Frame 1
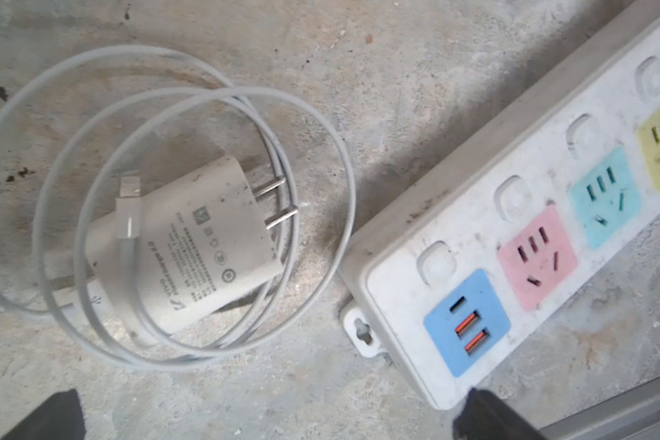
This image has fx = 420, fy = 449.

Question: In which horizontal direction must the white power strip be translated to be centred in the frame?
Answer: Left

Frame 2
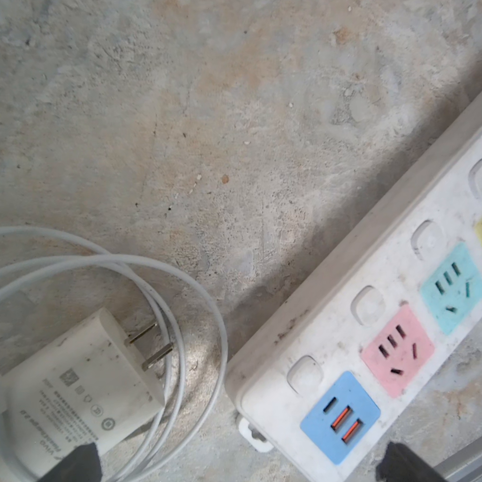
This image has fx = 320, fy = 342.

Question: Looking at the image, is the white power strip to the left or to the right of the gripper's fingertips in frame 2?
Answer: Right

